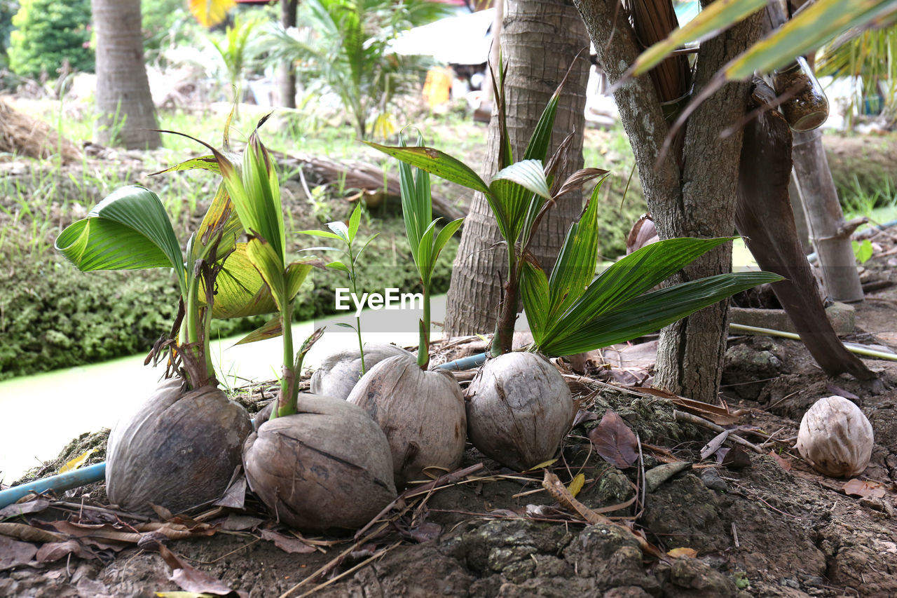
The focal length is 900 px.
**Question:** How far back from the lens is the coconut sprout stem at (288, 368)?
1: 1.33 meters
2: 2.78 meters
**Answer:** 1

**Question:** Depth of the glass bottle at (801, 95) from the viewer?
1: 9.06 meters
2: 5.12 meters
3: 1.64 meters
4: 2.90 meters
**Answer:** 3

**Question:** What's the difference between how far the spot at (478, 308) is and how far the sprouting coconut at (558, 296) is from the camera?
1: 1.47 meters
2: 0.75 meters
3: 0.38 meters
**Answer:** 2

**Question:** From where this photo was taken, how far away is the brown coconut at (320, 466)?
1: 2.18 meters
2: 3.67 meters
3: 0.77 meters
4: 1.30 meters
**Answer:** 4

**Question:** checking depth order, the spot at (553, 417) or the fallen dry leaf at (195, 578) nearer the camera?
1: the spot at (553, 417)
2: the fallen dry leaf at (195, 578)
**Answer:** 2

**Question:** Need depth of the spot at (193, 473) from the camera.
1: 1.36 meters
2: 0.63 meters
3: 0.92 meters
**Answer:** 1

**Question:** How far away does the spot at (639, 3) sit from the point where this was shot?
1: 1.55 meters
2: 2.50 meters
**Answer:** 1

